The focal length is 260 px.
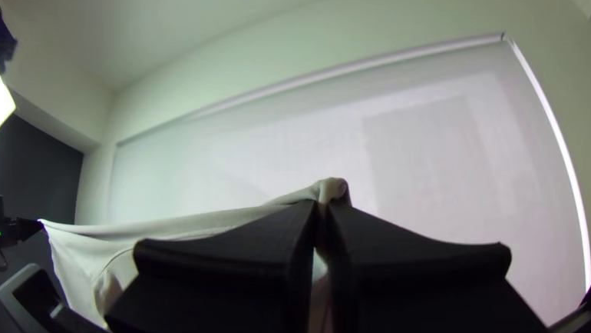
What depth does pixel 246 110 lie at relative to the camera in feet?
2.920

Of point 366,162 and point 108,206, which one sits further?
point 108,206

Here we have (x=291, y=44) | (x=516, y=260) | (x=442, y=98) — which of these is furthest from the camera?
(x=291, y=44)

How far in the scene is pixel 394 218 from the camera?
0.616m

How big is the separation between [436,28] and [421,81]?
23.5cm

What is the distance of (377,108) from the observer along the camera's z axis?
2.339 ft

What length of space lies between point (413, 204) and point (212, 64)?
0.955m

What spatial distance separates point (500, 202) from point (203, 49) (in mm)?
1315

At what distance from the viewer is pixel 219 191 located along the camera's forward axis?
2.729ft

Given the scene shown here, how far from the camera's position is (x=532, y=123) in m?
0.518

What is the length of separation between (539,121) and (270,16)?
1.096m

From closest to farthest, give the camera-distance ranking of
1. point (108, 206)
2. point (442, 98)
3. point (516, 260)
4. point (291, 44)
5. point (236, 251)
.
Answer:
1. point (236, 251)
2. point (516, 260)
3. point (442, 98)
4. point (291, 44)
5. point (108, 206)

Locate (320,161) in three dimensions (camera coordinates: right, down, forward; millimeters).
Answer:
(69, -15, 732)

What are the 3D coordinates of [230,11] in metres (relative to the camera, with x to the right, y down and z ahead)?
(-0.297, -0.656, 0.972)

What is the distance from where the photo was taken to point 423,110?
661mm

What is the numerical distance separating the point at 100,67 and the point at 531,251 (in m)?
2.079

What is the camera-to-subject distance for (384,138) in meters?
0.682

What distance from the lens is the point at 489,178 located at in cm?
54.3

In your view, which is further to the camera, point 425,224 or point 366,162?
point 366,162

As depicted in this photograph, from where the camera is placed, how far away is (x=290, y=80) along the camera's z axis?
842 millimetres

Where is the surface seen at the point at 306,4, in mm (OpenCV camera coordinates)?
(34, -670, 948)

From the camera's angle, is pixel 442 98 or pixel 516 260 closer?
pixel 516 260

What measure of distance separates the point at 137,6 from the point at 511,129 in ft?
5.030
